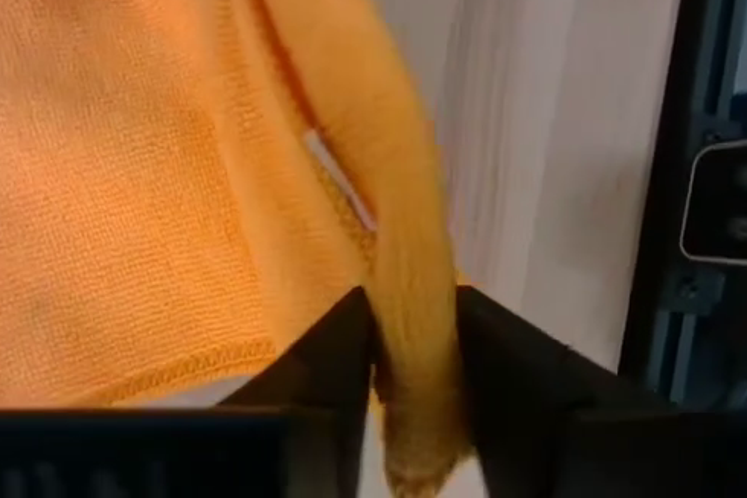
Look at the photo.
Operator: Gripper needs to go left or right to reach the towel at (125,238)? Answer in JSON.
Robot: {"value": "left"}
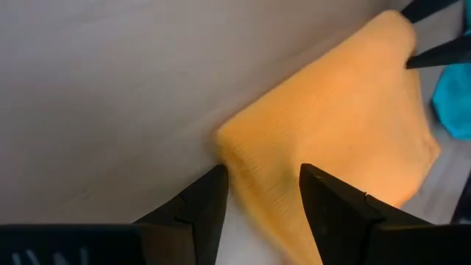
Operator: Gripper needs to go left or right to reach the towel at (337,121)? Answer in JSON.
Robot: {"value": "right"}
